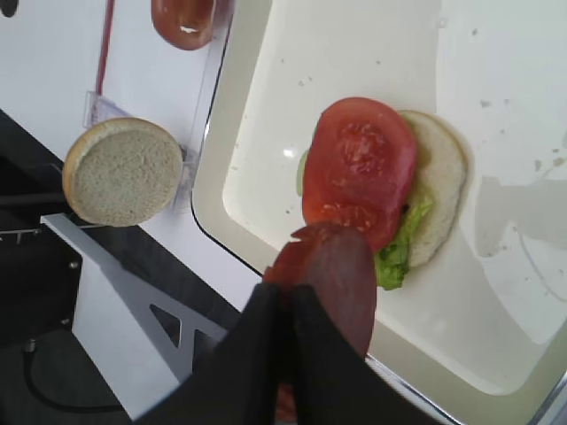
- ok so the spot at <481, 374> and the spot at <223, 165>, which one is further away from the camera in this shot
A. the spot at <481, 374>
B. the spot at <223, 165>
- B
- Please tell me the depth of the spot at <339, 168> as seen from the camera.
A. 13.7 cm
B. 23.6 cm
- B
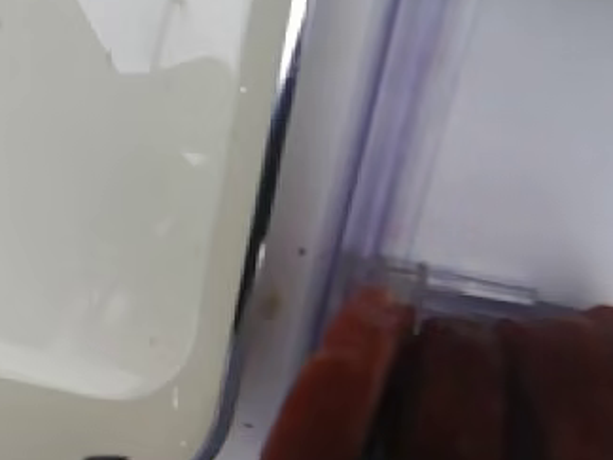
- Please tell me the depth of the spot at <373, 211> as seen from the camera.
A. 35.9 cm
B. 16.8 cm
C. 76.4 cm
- B
